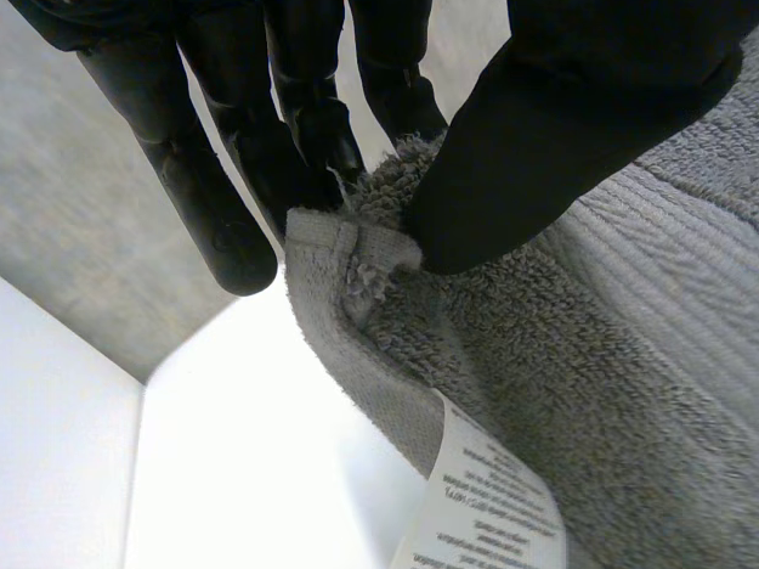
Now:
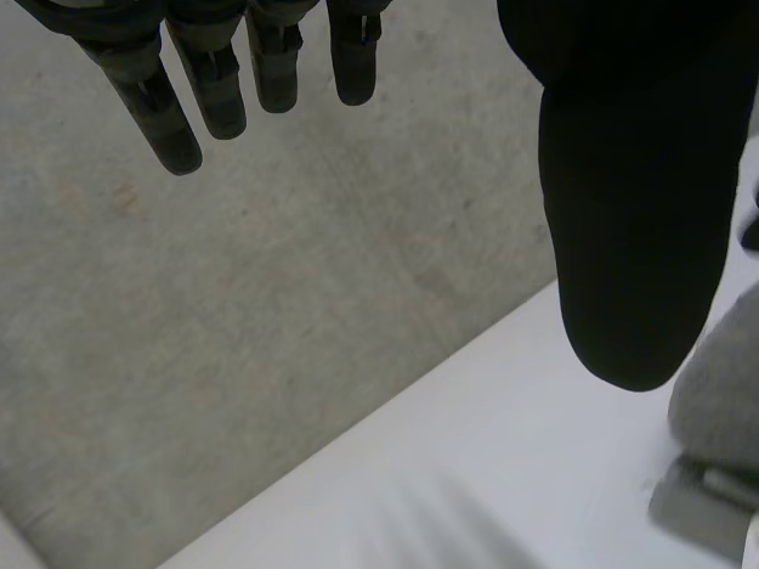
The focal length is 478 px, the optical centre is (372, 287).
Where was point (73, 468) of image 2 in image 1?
[92, 259]
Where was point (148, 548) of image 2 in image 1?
[178, 323]
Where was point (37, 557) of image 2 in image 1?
[80, 336]
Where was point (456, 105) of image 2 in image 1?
out of view
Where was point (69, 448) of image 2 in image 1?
[83, 240]
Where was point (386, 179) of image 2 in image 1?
out of view
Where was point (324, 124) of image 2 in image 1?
out of view
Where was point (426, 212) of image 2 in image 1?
out of view
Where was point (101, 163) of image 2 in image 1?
out of view
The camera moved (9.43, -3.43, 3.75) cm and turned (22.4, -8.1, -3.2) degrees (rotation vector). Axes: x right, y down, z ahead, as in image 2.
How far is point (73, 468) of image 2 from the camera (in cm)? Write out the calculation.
Match in image 1: (92, 259)
Lens distortion: small
Without the rotation = (92, 259) rotated by (-22.4, 8.1, 3.2) degrees = (163, 433)
Shift in x = 163 - 73 = 90 px
Pixels from centre = 163 - 372 = -209 px
Depth = (focal length * move right - pixels from centre * move ahead) / shift = (478 * 9.43 - (-209) * 3.75) / 90 = (4507.54 - (-783.75)) / 90 = 5291.29 / 90 = 58.8 cm
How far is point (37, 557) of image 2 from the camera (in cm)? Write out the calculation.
Match in image 1: (80, 336)
Lens distortion: small
Without the rotation = (80, 336) rotated by (-22.4, 8.1, 3.2) degrees = (132, 515)
Shift in x = 132 - 37 = 95 px
Pixels from centre = 132 - 372 = -240 px
Depth = (focal length * move right - pixels from centre * move ahead) / shift = (478 * 9.43 - (-240) * 3.75) / 95 = (4507.54 - (-900)) / 95 = 5407.54 / 95 = 56.9 cm
